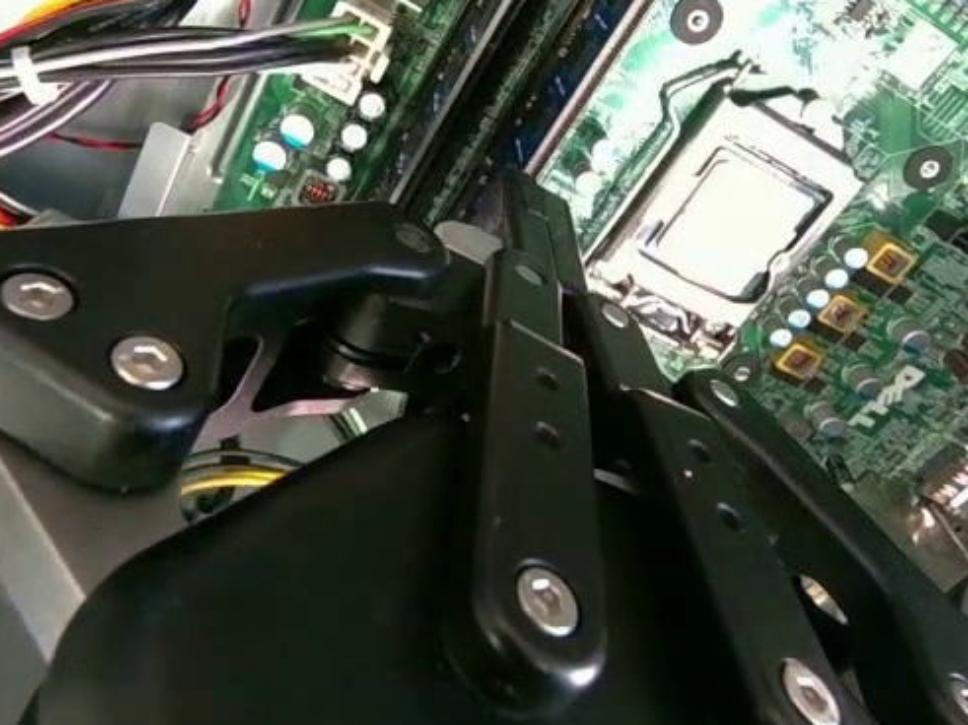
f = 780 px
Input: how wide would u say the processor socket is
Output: My estimate is 2.3 inches.
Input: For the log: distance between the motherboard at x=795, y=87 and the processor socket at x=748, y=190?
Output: They're about 1.0 inches apart.
